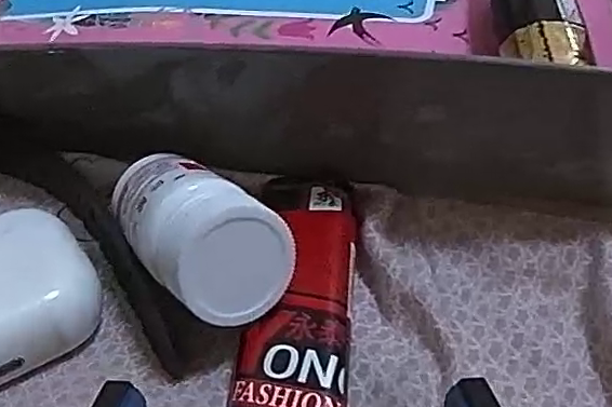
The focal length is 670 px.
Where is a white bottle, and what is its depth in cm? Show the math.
Location: (204, 241)
Edge pixels: (159, 284), (243, 188)
Size in the image = sqrt((243 - 159)^2 + (284 - 188)^2) = 128 px
Real size: about 2.5 cm
Distance = focal length * real size / size in the image = 670 * 2.5 / 128 = 13.1 cm
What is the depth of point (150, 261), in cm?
13.3
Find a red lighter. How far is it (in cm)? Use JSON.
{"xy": [291, 365], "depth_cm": 12.7}
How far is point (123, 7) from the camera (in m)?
0.22
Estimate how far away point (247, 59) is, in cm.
14.0
